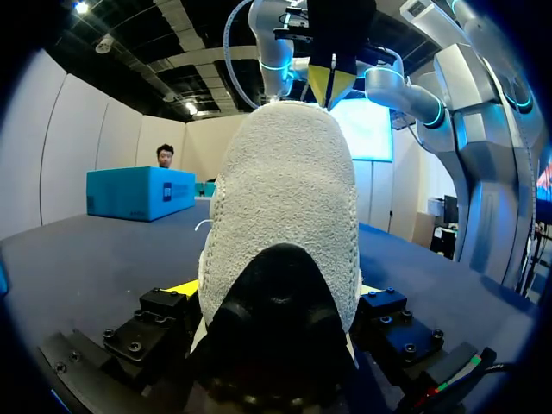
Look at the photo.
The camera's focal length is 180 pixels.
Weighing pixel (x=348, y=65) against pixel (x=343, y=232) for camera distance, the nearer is pixel (x=343, y=232).
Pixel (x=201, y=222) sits 414 mm from the camera.
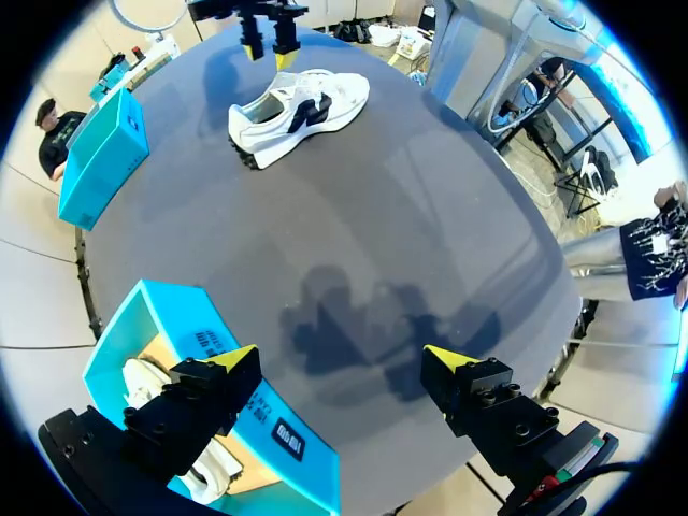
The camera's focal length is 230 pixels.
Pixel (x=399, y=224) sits 350 mm from the camera.
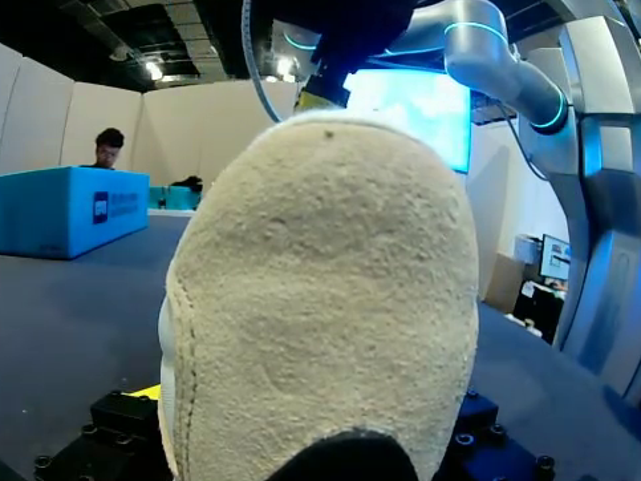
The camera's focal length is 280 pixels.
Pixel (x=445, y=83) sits 1448 mm from the camera.
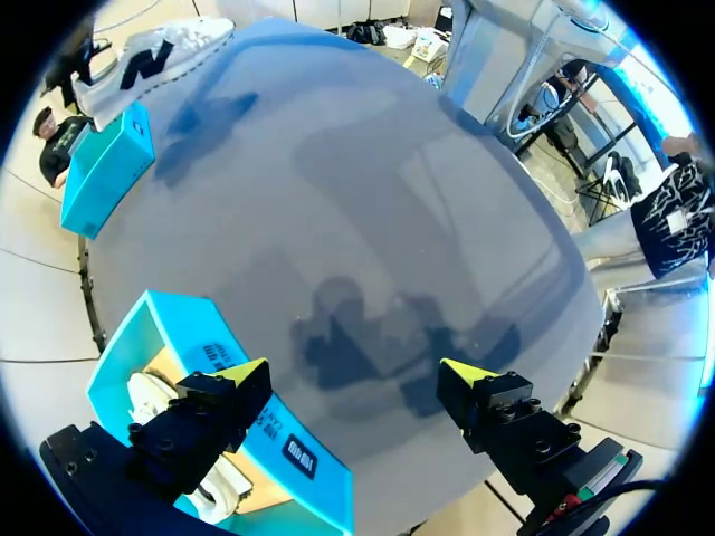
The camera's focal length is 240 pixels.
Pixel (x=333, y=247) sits 342 mm from the camera.
